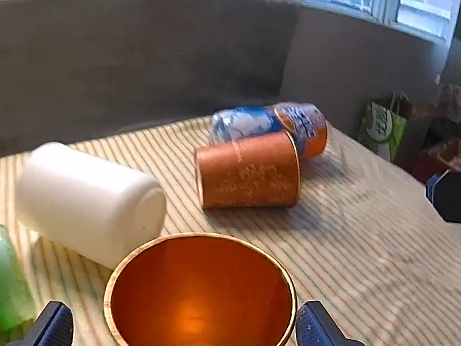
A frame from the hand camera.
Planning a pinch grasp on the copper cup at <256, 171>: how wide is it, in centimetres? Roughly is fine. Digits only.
6
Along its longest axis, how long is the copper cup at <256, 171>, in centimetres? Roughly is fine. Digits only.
9
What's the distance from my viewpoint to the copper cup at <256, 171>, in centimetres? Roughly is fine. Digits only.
28
